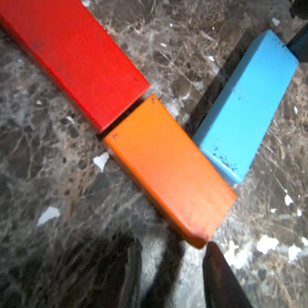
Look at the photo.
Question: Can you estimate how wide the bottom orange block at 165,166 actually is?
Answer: I'd say 3.0 centimeters.

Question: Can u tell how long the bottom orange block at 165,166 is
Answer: 6.1 centimeters.

